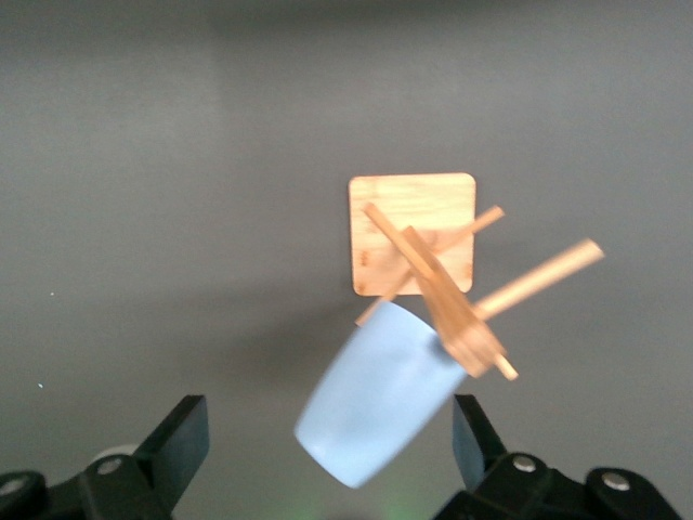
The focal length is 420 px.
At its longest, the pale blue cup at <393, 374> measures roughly 10.6 cm.
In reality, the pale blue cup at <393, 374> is 7.1 cm wide.
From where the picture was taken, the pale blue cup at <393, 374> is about 25.8 cm away.
